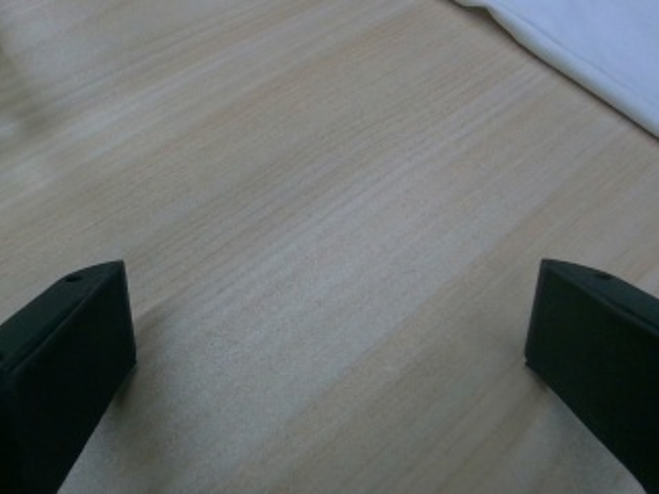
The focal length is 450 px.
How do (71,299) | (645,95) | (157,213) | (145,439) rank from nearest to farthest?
(71,299) < (145,439) < (157,213) < (645,95)

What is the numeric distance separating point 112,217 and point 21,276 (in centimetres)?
2.7

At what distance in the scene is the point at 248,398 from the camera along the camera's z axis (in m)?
0.099

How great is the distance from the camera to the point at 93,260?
11.1 cm

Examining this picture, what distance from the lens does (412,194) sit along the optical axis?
5.08 inches

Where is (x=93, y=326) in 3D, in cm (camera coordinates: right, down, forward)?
(-3.9, 1.3, 7.1)

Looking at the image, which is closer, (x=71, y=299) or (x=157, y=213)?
(x=71, y=299)

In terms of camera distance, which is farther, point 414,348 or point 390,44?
point 390,44

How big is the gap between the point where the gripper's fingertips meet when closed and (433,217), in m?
0.034

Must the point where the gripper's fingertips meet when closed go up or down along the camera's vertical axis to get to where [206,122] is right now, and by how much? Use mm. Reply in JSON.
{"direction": "up", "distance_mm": 46}

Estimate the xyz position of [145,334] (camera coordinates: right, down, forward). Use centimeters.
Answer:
(-4.4, 2.1, 10.3)

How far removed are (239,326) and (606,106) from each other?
13.7 cm

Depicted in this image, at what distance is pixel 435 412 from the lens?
101 millimetres

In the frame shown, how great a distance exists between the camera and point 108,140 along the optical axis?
0.130 metres

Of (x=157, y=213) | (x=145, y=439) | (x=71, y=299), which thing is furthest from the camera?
(x=157, y=213)

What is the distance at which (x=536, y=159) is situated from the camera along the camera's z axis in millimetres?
139

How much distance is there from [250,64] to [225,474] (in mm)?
124

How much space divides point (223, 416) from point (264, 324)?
0.023 m

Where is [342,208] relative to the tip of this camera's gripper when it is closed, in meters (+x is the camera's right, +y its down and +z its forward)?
(0.003, -0.018, 0.011)

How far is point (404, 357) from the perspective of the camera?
0.349 feet

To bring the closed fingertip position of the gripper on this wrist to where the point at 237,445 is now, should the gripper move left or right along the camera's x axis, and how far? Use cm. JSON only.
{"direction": "left", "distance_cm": 2.0}

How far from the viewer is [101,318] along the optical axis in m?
0.074

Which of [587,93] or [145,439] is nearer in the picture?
[145,439]

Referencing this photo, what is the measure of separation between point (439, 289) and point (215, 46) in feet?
0.365

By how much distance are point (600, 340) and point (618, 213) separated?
2.85 inches

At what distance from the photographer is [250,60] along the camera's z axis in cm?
15.0

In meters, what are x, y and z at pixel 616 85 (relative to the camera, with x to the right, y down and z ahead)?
(0.094, -0.054, 0.155)
